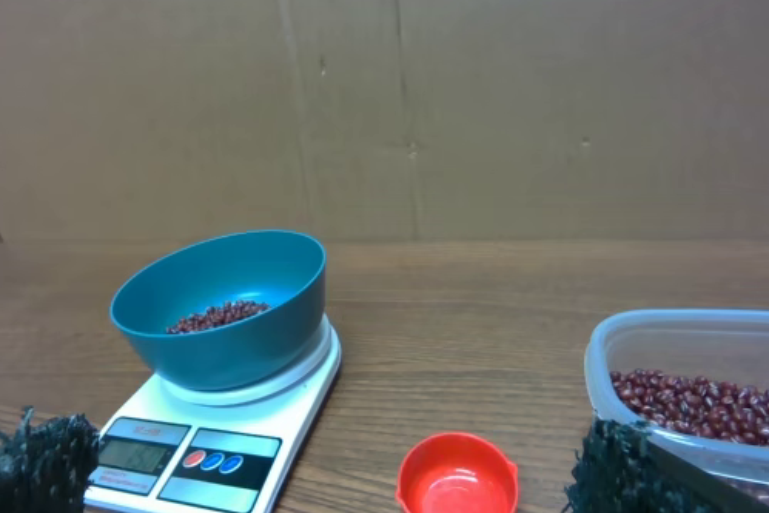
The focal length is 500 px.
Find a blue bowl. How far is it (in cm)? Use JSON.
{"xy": [261, 265], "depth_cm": 46.6}
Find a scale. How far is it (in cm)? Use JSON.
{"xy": [199, 449], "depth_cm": 33.9}
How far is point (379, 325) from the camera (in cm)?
47.8
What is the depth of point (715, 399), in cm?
29.0
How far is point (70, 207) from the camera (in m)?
0.835
